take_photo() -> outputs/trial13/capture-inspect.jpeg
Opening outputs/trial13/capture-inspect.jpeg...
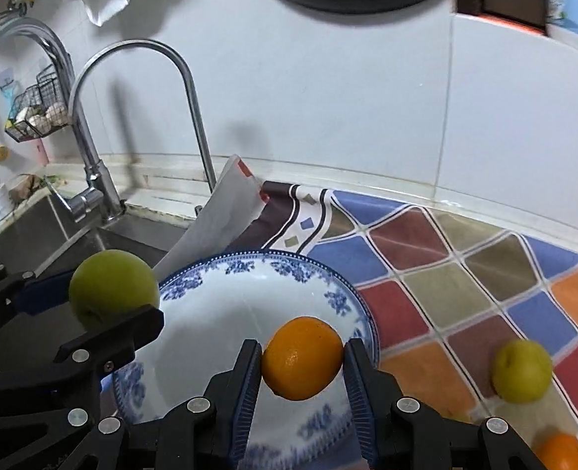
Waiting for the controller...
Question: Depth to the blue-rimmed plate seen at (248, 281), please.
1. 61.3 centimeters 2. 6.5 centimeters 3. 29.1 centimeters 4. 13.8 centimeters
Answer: 3

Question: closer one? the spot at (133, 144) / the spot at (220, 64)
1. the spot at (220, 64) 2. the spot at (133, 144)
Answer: 1

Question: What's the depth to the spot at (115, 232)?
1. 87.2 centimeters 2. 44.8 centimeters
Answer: 2

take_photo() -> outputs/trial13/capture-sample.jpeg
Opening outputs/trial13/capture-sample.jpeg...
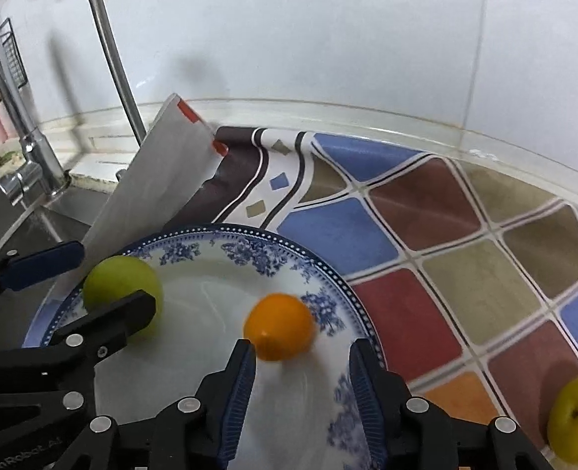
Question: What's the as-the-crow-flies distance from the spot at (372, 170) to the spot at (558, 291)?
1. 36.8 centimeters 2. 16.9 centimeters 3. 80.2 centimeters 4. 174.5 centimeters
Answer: 2

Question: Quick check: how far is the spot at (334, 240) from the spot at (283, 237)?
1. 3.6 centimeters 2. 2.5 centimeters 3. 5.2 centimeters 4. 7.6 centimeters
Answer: 1

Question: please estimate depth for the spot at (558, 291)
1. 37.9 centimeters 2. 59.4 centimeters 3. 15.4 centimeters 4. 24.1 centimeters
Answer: 3

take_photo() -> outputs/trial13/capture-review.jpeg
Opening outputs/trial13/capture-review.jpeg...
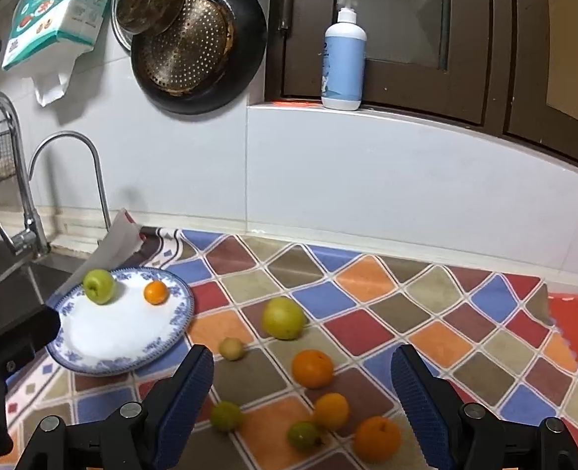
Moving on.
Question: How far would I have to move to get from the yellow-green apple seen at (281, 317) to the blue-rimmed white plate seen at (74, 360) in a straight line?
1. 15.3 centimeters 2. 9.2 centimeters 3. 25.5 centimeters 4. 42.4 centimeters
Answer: 3

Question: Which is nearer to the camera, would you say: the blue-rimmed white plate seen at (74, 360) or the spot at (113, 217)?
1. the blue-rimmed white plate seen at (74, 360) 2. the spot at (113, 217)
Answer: 1

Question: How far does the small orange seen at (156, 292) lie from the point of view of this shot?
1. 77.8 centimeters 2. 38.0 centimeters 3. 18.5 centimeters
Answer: 2

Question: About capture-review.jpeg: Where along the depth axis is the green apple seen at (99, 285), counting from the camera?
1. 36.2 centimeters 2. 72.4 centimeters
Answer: 1

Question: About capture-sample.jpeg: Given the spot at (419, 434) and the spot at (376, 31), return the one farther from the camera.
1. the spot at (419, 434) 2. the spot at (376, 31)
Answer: 2

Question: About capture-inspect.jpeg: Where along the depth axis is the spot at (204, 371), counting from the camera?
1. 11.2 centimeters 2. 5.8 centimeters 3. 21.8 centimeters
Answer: 3

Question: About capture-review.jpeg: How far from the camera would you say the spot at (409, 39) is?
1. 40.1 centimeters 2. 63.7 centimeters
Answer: 1

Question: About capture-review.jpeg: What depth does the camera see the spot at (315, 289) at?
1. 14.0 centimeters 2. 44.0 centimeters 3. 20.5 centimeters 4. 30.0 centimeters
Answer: 2

